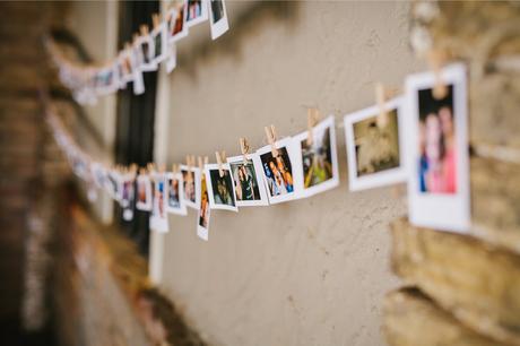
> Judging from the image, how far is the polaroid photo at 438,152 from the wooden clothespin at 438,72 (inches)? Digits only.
1.7
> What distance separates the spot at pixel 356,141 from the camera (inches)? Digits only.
16.7
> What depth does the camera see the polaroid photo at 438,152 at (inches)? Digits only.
14.1
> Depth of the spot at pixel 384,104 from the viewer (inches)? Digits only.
15.6
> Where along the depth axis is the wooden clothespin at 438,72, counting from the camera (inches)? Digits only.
13.9
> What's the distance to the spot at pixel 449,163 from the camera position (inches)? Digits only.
14.0
